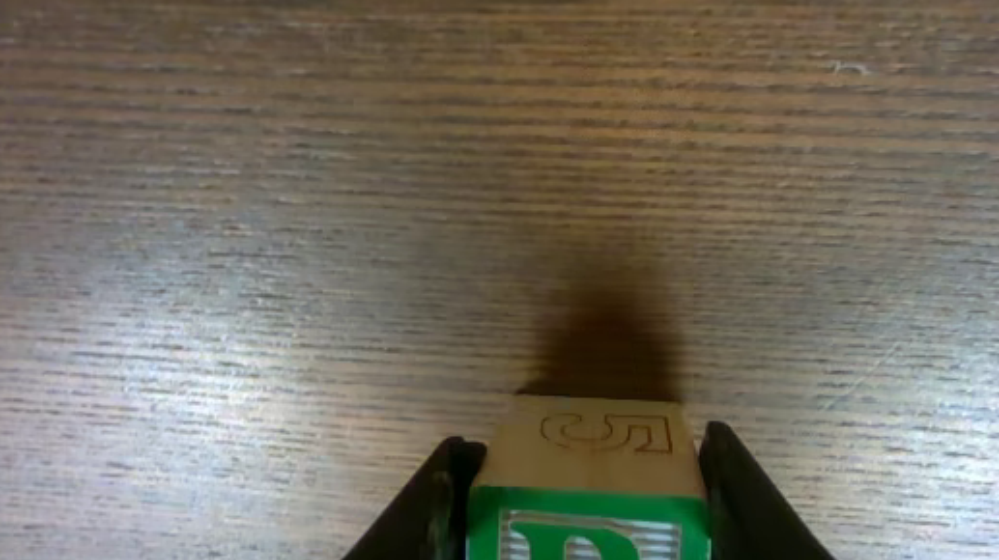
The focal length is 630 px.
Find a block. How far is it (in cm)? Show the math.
Pixel: (584, 501)
Edge pixels: (470, 495), (704, 495)
Span in pixels = 704 - 470 = 234 px
Real span ≈ 2.9 cm
Distance from the camera = focal length · real span / span in pixels = 630 · 2.9 / 234 = 7.8 cm
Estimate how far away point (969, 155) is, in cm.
8.8
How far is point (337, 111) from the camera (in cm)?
9.6
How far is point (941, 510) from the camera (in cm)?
10.8
